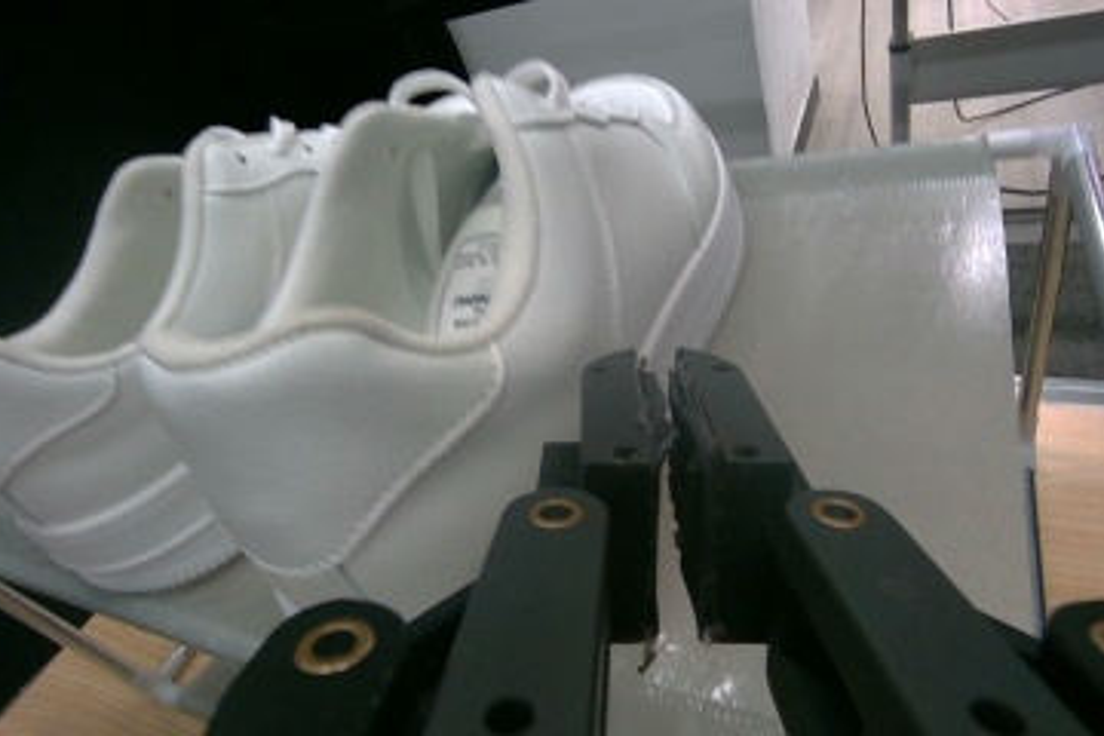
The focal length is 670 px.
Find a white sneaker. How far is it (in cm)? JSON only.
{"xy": [62, 443], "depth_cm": 18.3}
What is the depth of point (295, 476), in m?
0.116
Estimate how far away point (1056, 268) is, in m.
0.293
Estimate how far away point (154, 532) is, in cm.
20.1
